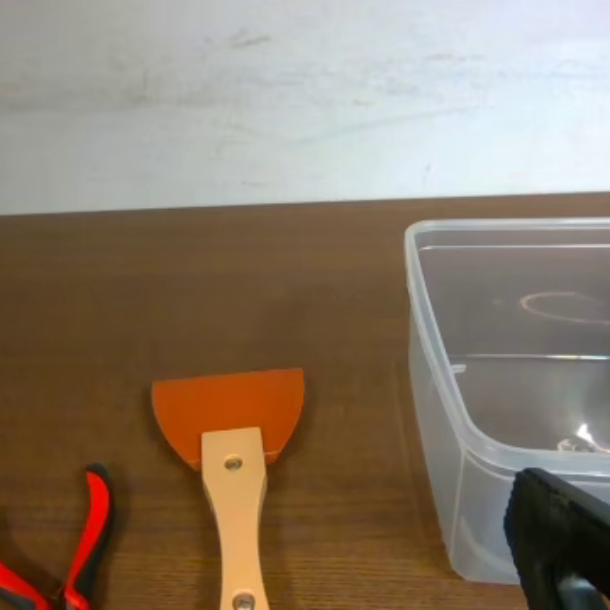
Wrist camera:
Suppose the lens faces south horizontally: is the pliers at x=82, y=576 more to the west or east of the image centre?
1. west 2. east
2
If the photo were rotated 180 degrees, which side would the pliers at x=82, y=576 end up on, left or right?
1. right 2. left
1
